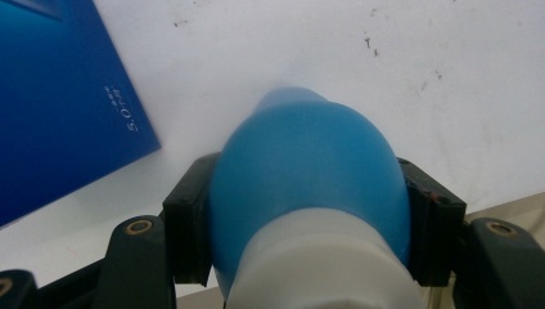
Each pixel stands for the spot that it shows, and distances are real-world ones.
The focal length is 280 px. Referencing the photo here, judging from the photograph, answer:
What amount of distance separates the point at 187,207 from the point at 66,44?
152mm

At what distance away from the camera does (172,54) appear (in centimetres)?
21.1

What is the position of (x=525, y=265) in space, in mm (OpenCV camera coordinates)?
(51, 22, 56)

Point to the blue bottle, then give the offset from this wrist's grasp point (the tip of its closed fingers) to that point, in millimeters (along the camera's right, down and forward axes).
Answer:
[309,187], offset (-1, 1, -44)

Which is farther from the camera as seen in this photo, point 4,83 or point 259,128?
point 4,83

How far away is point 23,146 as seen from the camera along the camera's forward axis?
12.0 centimetres

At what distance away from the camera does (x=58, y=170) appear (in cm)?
13.2

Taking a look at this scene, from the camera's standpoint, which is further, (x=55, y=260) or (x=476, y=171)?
(x=55, y=260)

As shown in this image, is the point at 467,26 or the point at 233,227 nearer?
the point at 233,227

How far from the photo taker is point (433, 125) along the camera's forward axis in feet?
0.720

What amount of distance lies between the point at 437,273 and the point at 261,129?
2.48 inches

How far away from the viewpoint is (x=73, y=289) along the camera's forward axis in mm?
64

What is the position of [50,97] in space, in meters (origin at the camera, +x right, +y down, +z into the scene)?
(-0.112, -0.029, 0.139)

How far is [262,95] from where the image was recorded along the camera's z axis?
0.216 metres

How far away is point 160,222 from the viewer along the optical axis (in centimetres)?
7.1

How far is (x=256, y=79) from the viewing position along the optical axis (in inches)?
8.42

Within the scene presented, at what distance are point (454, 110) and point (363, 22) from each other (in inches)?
3.88

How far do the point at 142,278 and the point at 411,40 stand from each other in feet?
0.749
